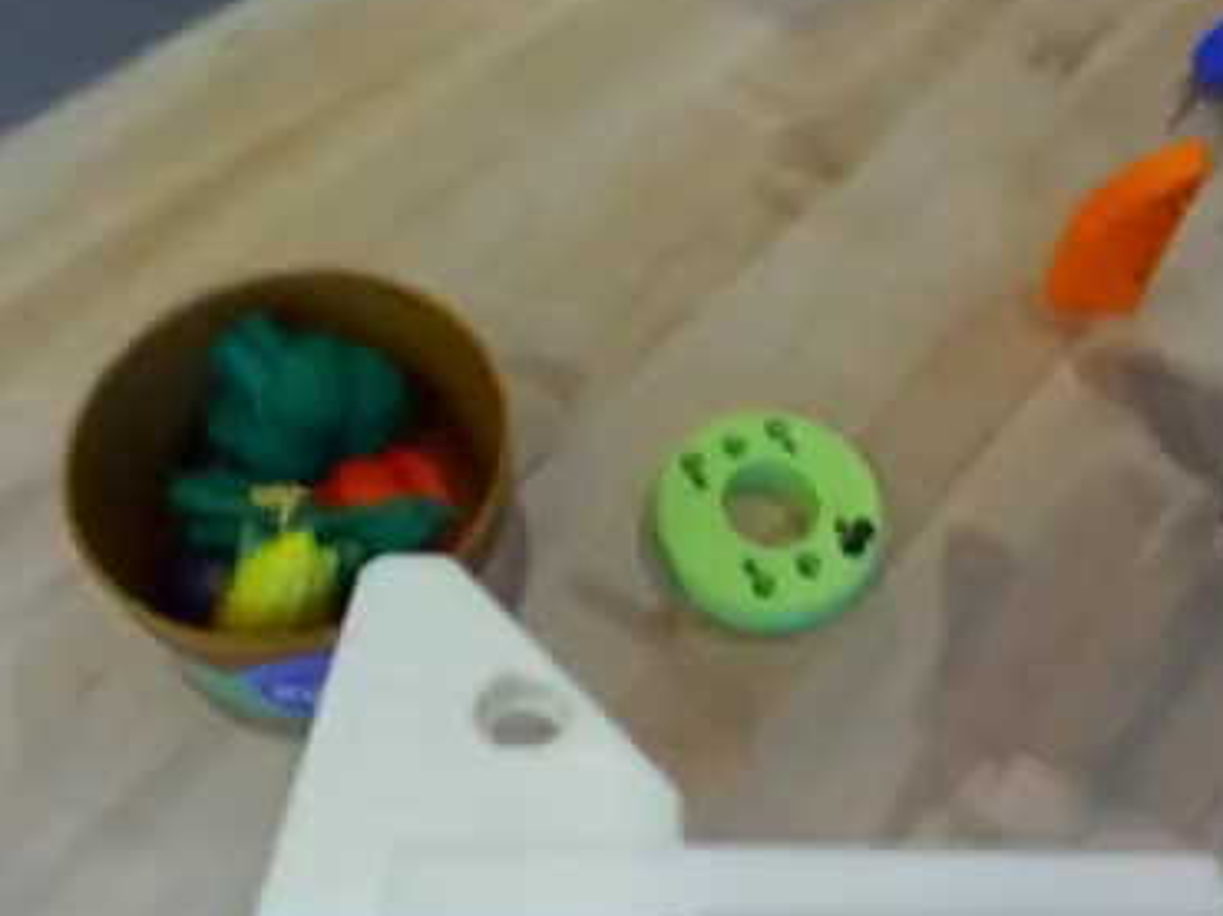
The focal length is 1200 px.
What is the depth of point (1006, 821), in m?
0.418
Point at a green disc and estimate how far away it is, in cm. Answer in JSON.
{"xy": [768, 590], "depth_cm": 45.2}
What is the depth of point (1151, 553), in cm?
48.2
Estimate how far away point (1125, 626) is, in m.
0.464
